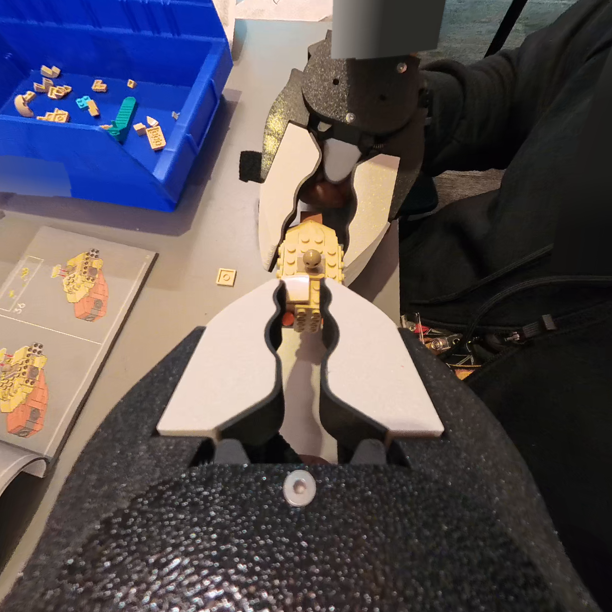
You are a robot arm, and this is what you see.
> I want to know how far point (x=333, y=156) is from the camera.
Somewhere near 19 cm.
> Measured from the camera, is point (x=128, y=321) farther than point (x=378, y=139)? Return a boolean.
true
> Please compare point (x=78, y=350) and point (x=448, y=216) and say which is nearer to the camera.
The nearer one is point (x=78, y=350).
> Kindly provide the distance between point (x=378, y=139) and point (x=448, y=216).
Just about 15 cm.
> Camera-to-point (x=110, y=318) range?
I'd estimate 24 cm.
